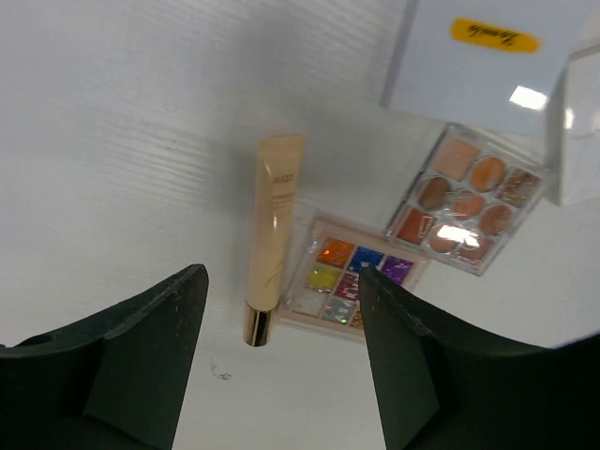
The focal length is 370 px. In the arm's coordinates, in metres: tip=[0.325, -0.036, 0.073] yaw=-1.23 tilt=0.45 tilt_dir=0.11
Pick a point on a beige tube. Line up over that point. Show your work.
Beige tube: pixel (272, 220)
Spot straight below the gripper: (276, 230)
Gap right in the picture ~ -0.002 m
Gap up in the picture ~ 0.006 m
Picture right, in the arm's axes = (cos(yaw), sin(yaw)) = (cos(-1.23), sin(-1.23)) = (0.334, -0.942)
Picture up, in the arm's axes = (-sin(yaw), cos(yaw)) = (0.942, 0.334)
Move = gap right * picture right + gap up * picture up = -0.002 * (0.334, -0.942) + 0.006 * (0.942, 0.334) = (0.005, 0.004) m
Goal = tip + move = (0.325, -0.036) + (0.005, 0.004) = (0.330, -0.032) m
Distance to move = sqrt(0.005**2 + 0.004**2) = 0.006 m
Lined up to begin with (within 0.02 m)? 0.006 < 0.02, so yes
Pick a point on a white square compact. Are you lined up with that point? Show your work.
White square compact: pixel (472, 56)
Spot straight below the gripper: (276, 230)
Gap right in the picture ~ 0.086 m
Gap up in the picture ~ 0.081 m
Picture right, in the arm's axes = (cos(yaw), sin(yaw)) = (cos(-1.23), sin(-1.23)) = (0.334, -0.942)
Picture up, in the arm's axes = (-sin(yaw), cos(yaw)) = (0.942, 0.334)
Move = gap right * picture right + gap up * picture up = 0.086 * (0.334, -0.942) + 0.081 * (0.942, 0.334) = (0.105, -0.054) m
Goal = tip + move = (0.325, -0.036) + (0.105, -0.054) = (0.430, -0.090) m
Distance to move = sqrt(0.105**2 + (-0.054)**2) = 0.118 m
Lined up (within 0.02 m)? 0.118 >= 0.02, so no
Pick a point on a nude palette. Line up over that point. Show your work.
Nude palette: pixel (466, 199)
Spot straight below the gripper: (276, 230)
Gap right in the picture ~ 0.103 m
Gap up in the picture ~ 0.011 m
Picture right, in the arm's axes = (cos(yaw), sin(yaw)) = (cos(-1.23), sin(-1.23)) = (0.334, -0.942)
Picture up, in the arm's axes = (-sin(yaw), cos(yaw)) = (0.942, 0.334)
Move = gap right * picture right + gap up * picture up = 0.103 * (0.334, -0.942) + 0.011 * (0.942, 0.334) = (0.045, -0.093) m
Goal = tip + move = (0.325, -0.036) + (0.045, -0.093) = (0.370, -0.129) m
Distance to move = sqrt(0.045**2 + (-0.093)**2) = 0.103 m
Lined up to begin with (within 0.02 m)? 0.103 >= 0.02, so no
